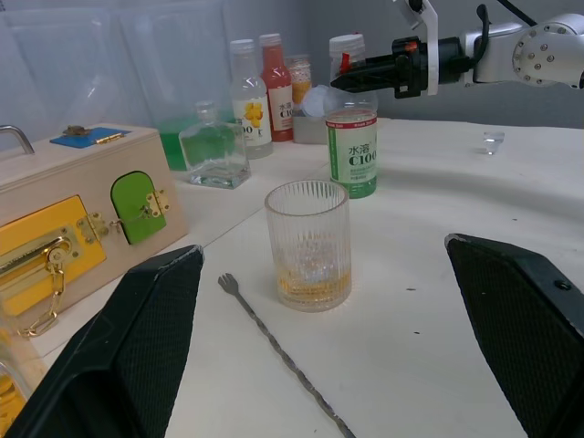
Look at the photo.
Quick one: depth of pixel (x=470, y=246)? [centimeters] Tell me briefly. 8.9 centimetres, roughly.
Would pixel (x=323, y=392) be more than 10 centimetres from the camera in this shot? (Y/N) Y
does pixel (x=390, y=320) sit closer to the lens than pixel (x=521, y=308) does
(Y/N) N
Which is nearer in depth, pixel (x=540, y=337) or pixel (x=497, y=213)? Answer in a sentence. Pixel (x=540, y=337) is nearer the lens.
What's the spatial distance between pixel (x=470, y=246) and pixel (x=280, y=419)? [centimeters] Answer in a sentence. My estimate is 18.8 centimetres.
